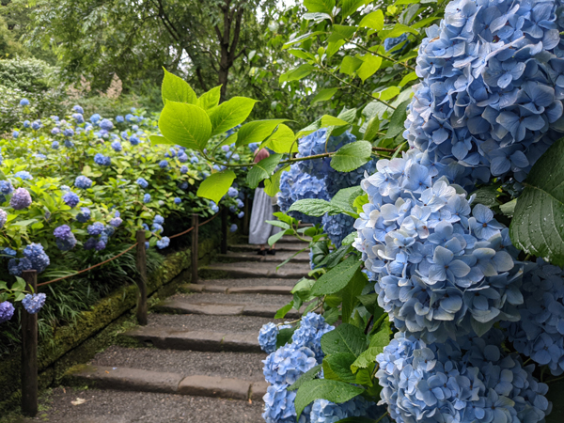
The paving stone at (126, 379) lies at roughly 3.15 m from the camera.
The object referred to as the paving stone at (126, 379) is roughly 0.69 m long.
